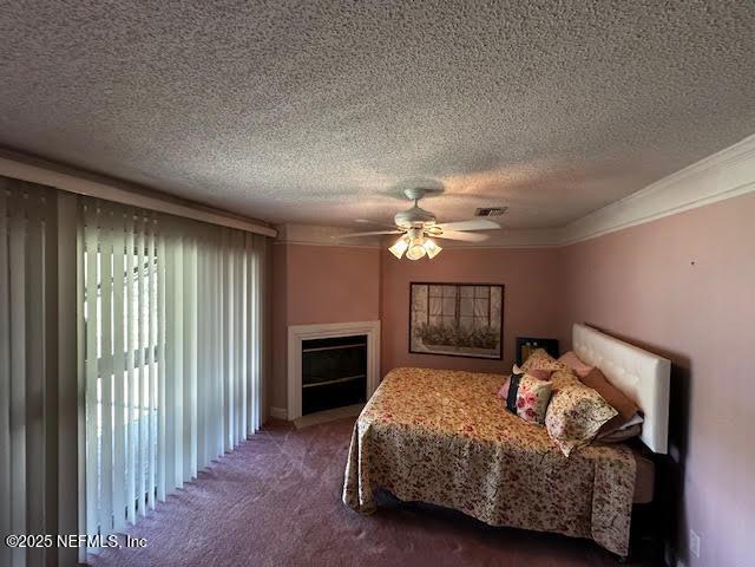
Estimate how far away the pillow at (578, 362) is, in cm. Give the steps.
Opposite edges: (562, 354), (589, 374)
Physical size ~ 29.1 cm
Size in the image = sqrt((589 - 562)**2 + (374 - 354)**2) = 34 px
Focal length ~ 340 px
Depth = focal length * physical size / size in the image = 340 * 29.1 / 34 = 291.0 cm
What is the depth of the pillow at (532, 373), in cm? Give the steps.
Opposite edges: (511, 369), (552, 375)
Physical size ~ 35.5 cm
Size in the image = sqrt((552 - 511)**2 + (375 - 369)**2) = 41 px
Depth = focal length * physical size / size in the image = 340 * 35.5 / 41 = 294.4 cm
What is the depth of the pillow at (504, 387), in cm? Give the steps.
Opposite edges: (508, 375), (503, 399)
Physical size ~ 22.9 cm
Size in the image = sqrt((508 - 503)**2 + (399 - 375)**2) = 25 px
Depth = focal length * physical size / size in the image = 340 * 22.9 / 25 = 311.4 cm
